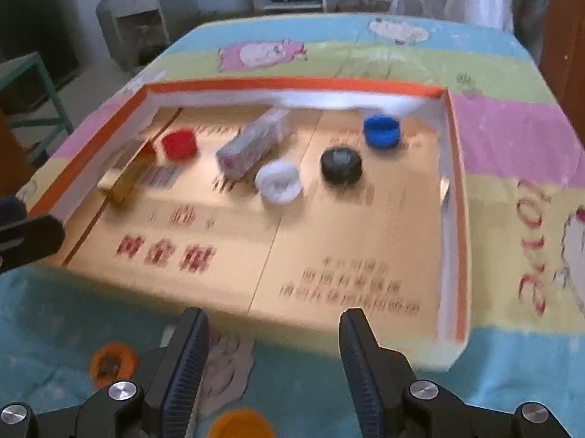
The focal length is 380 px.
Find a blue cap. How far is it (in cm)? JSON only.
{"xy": [381, 130], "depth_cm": 28.6}
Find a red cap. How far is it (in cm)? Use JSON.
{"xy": [179, 143], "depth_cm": 30.8}
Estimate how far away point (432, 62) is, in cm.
39.2
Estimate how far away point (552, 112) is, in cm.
30.5
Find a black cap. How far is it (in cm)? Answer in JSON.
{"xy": [340, 163], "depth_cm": 25.5}
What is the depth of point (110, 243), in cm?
25.6
